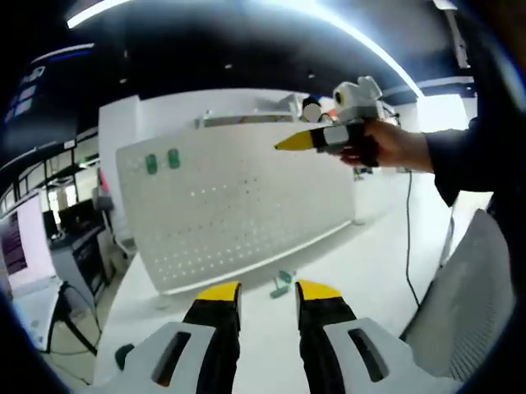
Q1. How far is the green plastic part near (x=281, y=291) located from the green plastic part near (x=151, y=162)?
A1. around 15.4 inches

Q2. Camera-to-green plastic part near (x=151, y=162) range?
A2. around 12.2 inches

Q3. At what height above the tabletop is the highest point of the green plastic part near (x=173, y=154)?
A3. around 13.0 inches

